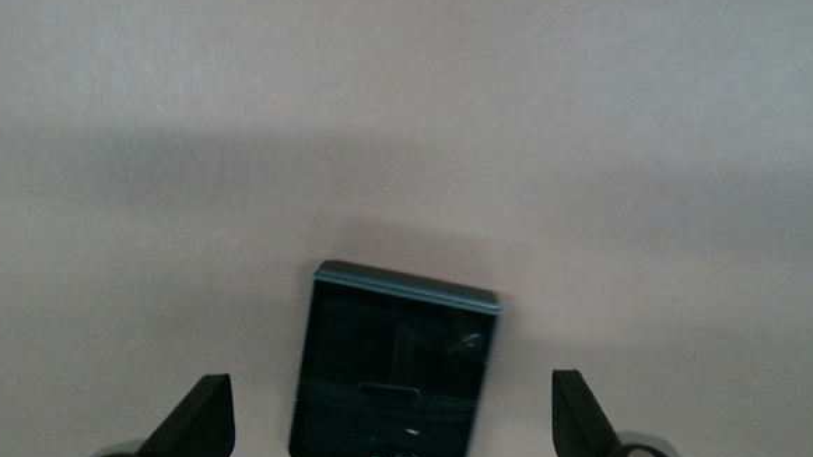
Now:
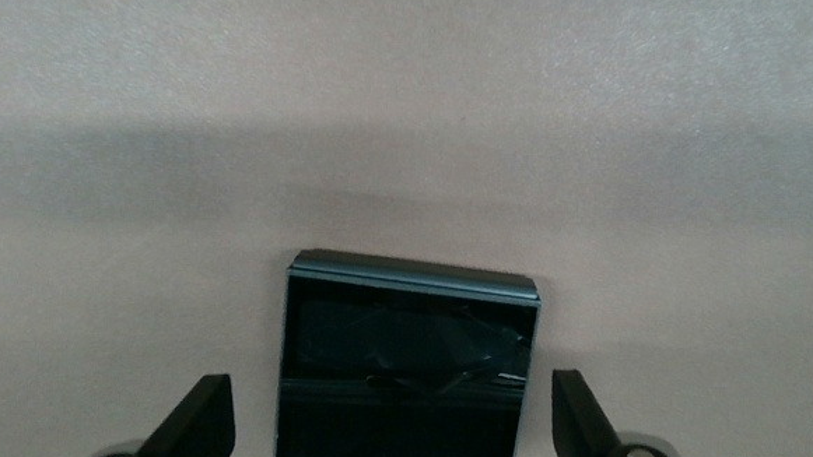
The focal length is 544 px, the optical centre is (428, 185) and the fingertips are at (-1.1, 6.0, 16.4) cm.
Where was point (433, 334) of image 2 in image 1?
[418, 331]
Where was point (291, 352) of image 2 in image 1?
[312, 338]
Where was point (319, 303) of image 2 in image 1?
[336, 302]
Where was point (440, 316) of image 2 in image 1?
[425, 317]
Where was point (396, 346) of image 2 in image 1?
[390, 338]
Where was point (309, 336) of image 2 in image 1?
[327, 326]
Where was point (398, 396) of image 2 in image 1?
[389, 376]
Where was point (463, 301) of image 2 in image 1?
[443, 307]
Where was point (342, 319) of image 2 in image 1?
[352, 315]
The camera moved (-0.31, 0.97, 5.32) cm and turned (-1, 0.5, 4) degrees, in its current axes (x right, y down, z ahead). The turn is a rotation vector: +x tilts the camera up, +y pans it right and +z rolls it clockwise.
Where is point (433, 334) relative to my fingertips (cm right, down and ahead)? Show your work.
In image 1: (418, 331)
Lens distortion: small
Corrected for the turn = (418, 331) rotated by (1, -0.5, -4) degrees = (423, 321)
Shift in y = 321 − 334 = -13 px
Pixels from centre = 321 − 185 = 136 px
Depth = (focal length × move down − pixels from centre × move ahead) / shift = (544 × 0.97 − 136 × 5.32) / (-13) = (527.68 − 723.52) / (-13) = -195.84 / (-13) = 15.1 cm
Right of the camera = (x − centre x) × depth / focal length = (433 − 428) × 15.1 / 544 = 0.1 cm
Down from the camera = (y − centre y) × depth / focal length = (334 − 185) × 15.1 / 544 = 4.1 cm
Offset = (right, down, depth) − fingertips = (0.1, 4.1, 15.1) − (-1.1, 6.0, 16.4) = (1.2, -1.9, -1.3) cm
Would the fingertips close on that exact spot? no
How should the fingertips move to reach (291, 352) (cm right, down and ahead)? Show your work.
In image 1: (312, 338)
Lens distortion: small
Corrected for the turn = (312, 338) rotated by (1, -0.5, -4) degrees = (318, 336)
Shift in x = 318 − 291 = 27 px
Pixels from centre = 318 − 428 = -110 px
Depth = (focal length × move right − pixels from centre × move ahead) / shift = (544 × (-0.31) − (-110) × 5.32) / 27 = (-168.64 − (-585.2)) / 27 = 416.56 / 27 = 15.4 cm
Right of the camera = (x − centre x) × depth / focal length = (291 − 428) × 15.4 / 544 = -3.9 cm
Down from the camera = (y − centre y) × depth / focal length = (352 − 185) × 15.4 / 544 = 4.7 cm
Offset = (right, down, depth) − fingertips = (-3.9, 4.7, 15.4) − (-1.1, 6.0, 16.4) = (-2.8, -1.3, -1.0) cm
Would the fingertips close on that exact spot? maybe
